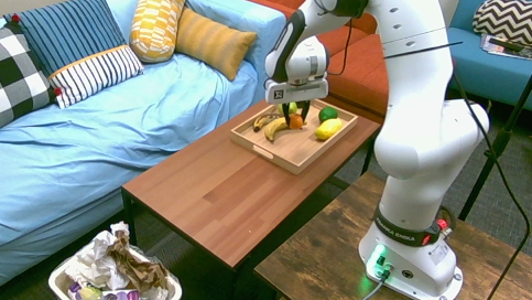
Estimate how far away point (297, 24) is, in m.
1.06
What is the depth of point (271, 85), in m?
1.36
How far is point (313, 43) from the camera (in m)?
1.22
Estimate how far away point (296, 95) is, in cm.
138.8
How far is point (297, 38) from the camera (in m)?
1.08
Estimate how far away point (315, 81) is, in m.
1.36
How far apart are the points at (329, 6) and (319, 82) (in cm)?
40.2
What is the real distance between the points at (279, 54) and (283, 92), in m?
0.23
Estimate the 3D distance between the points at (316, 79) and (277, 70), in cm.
22.2
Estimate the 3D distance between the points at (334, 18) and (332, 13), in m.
0.01
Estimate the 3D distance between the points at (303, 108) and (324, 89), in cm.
9.0
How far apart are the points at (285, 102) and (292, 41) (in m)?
0.33
